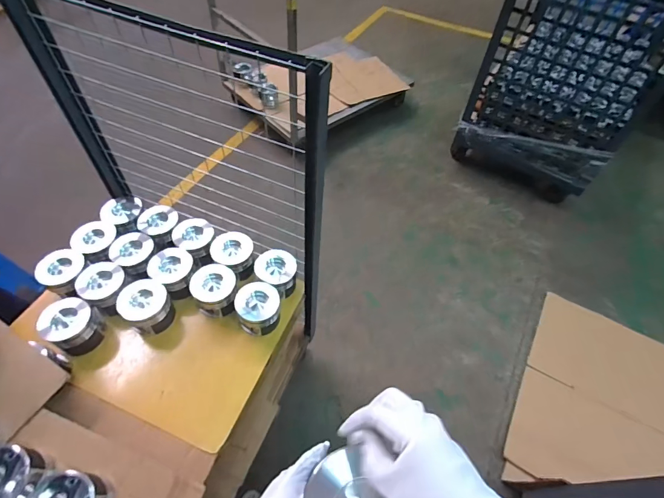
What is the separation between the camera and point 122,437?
0.785 m

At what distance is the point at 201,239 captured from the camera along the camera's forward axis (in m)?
1.069

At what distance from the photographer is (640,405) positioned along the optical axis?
1.423m

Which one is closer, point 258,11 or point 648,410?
point 648,410

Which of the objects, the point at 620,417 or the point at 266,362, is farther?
the point at 620,417

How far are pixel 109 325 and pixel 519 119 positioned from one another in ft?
6.060

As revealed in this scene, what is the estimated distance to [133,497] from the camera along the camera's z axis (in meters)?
0.690

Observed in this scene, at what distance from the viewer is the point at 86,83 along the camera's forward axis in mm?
850

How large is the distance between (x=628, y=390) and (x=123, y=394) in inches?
69.94

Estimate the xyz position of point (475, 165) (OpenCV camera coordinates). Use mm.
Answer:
(818, -475, 2106)

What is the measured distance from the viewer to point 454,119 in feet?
7.112

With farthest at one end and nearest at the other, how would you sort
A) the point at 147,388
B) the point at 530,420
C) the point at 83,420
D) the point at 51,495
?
1. the point at 530,420
2. the point at 147,388
3. the point at 83,420
4. the point at 51,495

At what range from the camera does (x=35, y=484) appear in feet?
2.086

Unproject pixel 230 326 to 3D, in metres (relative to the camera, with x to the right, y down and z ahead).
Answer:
(-0.284, 0.216, 1.032)

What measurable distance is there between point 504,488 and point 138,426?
1.142 m

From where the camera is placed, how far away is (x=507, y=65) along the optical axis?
5.607 ft

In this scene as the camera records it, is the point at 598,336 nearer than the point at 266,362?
No

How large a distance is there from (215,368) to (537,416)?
1.312m

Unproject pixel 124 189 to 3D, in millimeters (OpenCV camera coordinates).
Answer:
(-639, -184, 1136)

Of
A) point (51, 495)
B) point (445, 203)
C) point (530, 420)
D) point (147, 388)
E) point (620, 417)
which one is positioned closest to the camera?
point (51, 495)

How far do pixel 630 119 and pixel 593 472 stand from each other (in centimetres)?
137.4

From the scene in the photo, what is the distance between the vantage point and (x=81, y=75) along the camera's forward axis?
83.2 cm

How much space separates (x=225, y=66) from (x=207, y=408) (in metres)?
1.860
